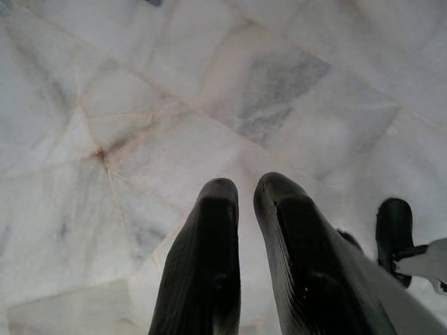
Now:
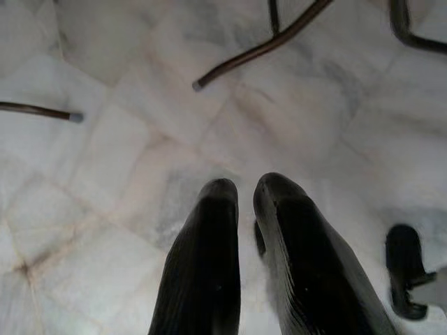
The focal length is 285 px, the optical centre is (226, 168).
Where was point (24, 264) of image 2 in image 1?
[101, 150]
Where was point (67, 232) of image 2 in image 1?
[145, 119]
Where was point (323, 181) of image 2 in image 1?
[418, 69]
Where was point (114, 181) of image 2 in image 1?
[194, 67]
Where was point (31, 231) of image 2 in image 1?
[107, 118]
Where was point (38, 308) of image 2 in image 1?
[116, 192]
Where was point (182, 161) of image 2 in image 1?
[268, 47]
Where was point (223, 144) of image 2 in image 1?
[312, 29]
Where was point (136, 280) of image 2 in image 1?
[217, 166]
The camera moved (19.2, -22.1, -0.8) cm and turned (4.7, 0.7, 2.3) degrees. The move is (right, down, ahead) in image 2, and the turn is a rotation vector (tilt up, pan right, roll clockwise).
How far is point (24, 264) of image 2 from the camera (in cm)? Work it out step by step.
Same point in image 1: (101, 150)
Lens distortion: small
With the camera's turn undone = (101, 150) rotated by (-4.7, -0.7, -2.3) degrees = (97, 178)
Disparity in y = 178 - 264 = -86 px
Pixels from centre = 178 - 168 = 10 px
Depth = (focal length · move down - pixels from centre · move ahead) / disparity = (285 · (-22.1) - 10 · (-0.8)) / (-86) = (-6298.5 - (-8)) / (-86) = -6290.5 / (-86) = 73.1 cm
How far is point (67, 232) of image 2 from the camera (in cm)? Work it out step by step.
Same point in image 1: (145, 119)
Lens distortion: small
With the camera's turn undone = (145, 119) rotated by (-4.7, -0.7, -2.3) degrees = (141, 146)
Disparity in y = 146 - 232 = -86 px
Pixels from centre = 146 - 168 = -22 px
Depth = (focal length · move down - pixels from centre · move ahead) / disparity = (285 · (-22.1) - (-22) · (-0.8)) / (-86) = (-6298.5 - 17.6) / (-86) = -6316.1 / (-86) = 73.4 cm
